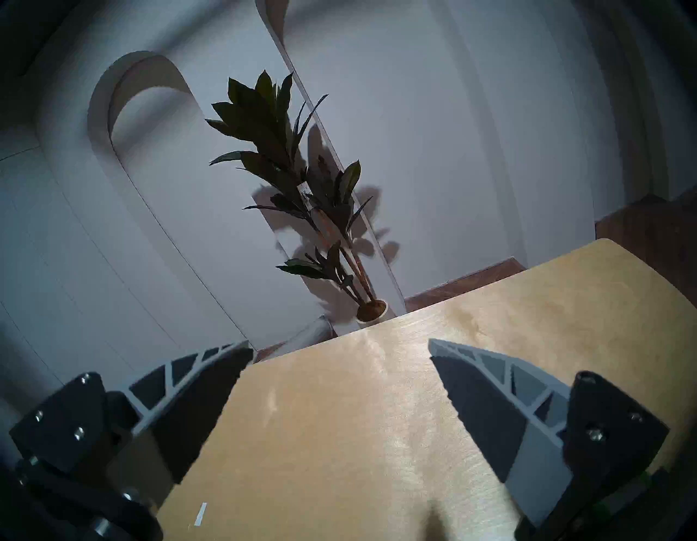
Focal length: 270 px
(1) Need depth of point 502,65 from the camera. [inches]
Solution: about 41.5 in
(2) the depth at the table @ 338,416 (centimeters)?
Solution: about 42.5 cm
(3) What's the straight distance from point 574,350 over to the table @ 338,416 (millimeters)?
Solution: about 371 mm
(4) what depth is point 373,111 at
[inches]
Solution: about 53.8 in
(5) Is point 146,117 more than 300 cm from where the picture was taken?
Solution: no
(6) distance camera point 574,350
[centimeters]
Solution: about 31.9 cm
